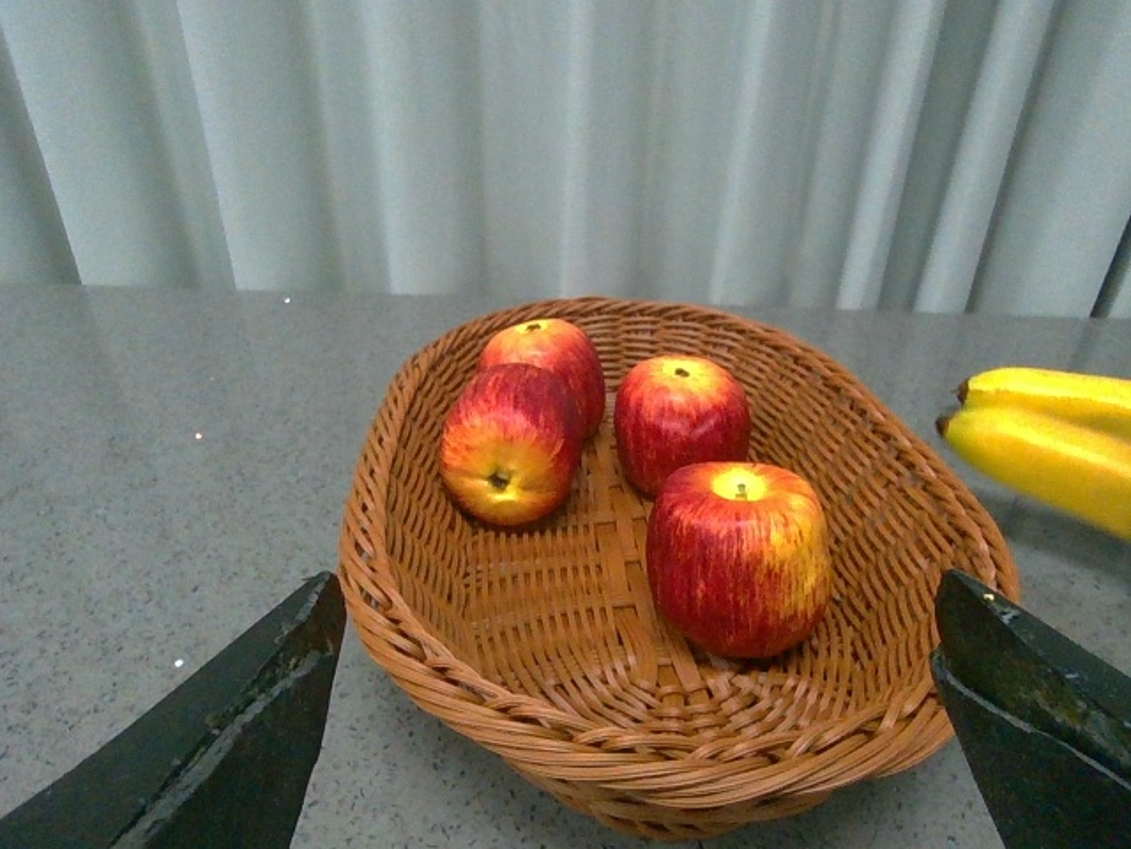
Q1. Starting at the banana at (x=1066, y=464) and applying the offset to the red apple at (x=739, y=573) twice, on which side of the red apple at (x=739, y=573) do you land, left or right?
A1. Left.

Q2. If someone named the wrong side of the red apple at (x=739, y=573) for the yellow-streaked apple at (x=513, y=441) from the camera's view, which side would the error say: left or right?
A2. Right.

Q3. Which way should I push the yellow-streaked apple at (x=513, y=441) to get it farther from the banana at (x=1066, y=464): left or right, from the camera's view?
A3. Left.

